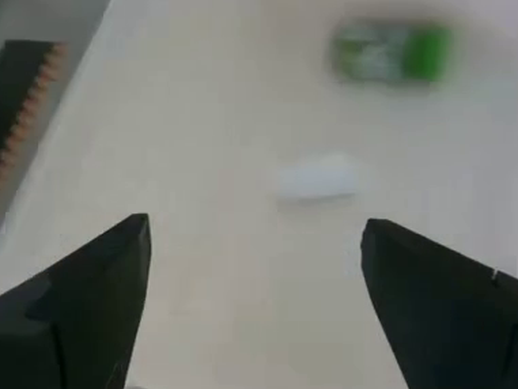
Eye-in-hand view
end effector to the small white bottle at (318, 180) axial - 0.31 m
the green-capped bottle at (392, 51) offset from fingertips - 0.15 m right / 0.01 m up / 0.32 m forward
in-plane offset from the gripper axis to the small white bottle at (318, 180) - 0.09 m right / 0.12 m down
